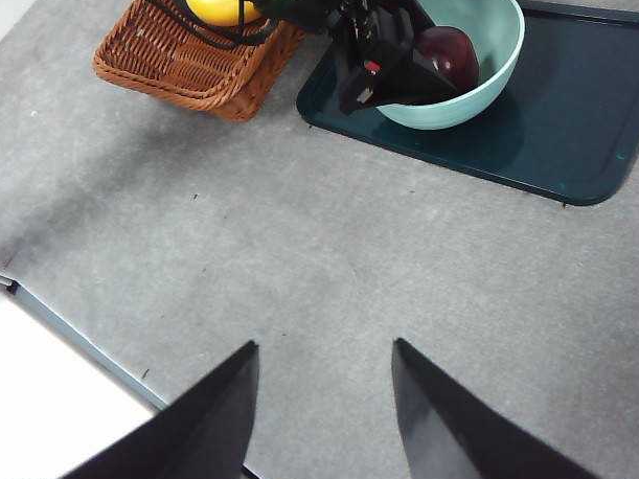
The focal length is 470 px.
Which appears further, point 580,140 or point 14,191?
point 14,191

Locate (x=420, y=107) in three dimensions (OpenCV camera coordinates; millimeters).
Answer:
(68, -89, 318)

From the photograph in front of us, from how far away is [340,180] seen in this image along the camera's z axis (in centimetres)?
38.5

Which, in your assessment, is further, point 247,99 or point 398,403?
point 247,99

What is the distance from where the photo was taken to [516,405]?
0.276 meters

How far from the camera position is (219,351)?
357 mm

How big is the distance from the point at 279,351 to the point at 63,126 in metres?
0.399

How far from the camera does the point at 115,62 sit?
48.0 cm

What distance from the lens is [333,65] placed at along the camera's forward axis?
1.436ft

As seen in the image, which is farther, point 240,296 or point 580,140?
point 240,296

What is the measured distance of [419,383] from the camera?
0.095 metres

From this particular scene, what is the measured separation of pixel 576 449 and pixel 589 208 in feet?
0.489

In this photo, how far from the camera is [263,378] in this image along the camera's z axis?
0.336 meters

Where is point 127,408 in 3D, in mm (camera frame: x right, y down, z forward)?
(-148, 130, 364)

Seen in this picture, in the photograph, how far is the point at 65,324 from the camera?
16.71 inches

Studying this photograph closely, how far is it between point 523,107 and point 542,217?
9.1 cm

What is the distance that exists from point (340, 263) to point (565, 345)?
15.6 centimetres
